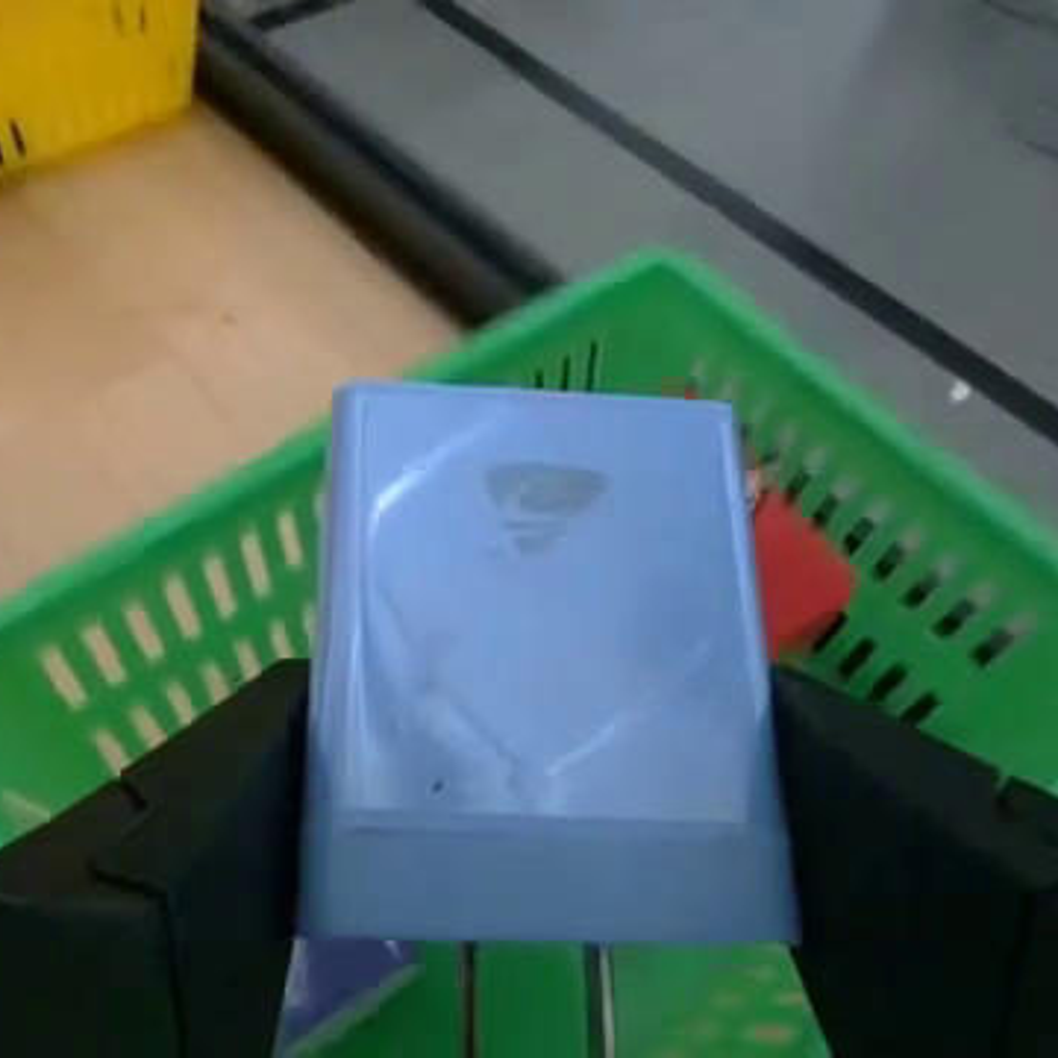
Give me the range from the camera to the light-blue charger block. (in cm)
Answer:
It's about 8.0 cm away.
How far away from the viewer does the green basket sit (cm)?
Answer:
It's 14.9 cm away.
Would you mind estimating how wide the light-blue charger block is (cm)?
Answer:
Around 4.2 cm across.
